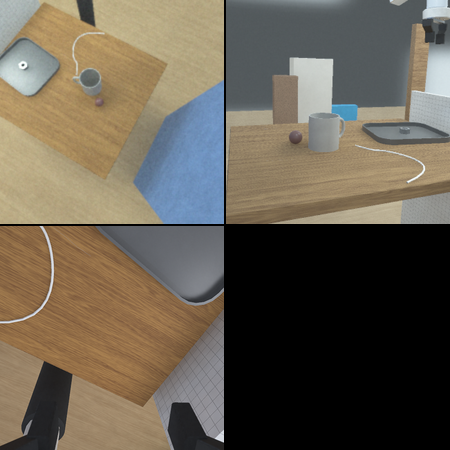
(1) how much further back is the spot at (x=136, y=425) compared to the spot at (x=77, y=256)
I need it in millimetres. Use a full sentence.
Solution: From the viewpoint, the spot at (x=136, y=425) is farther than the spot at (x=77, y=256) by approximately 1102 mm.
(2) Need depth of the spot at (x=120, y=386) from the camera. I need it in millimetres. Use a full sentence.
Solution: From the viewpoint of this photo, the spot at (x=120, y=386) is 502 mm away.
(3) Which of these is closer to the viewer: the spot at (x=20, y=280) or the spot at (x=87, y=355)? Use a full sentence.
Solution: Of the spot at (x=20, y=280) and the spot at (x=87, y=355), the one in front from the camera's view is the spot at (x=20, y=280).
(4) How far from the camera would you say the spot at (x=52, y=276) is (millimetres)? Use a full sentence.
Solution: The depth at the spot at (x=52, y=276) is 397 mm.
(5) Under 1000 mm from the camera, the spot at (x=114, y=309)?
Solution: Yep
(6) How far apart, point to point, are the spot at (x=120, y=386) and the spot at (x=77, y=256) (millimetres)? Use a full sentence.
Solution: The distance of the spot at (x=120, y=386) from the spot at (x=77, y=256) is about 262 mm.
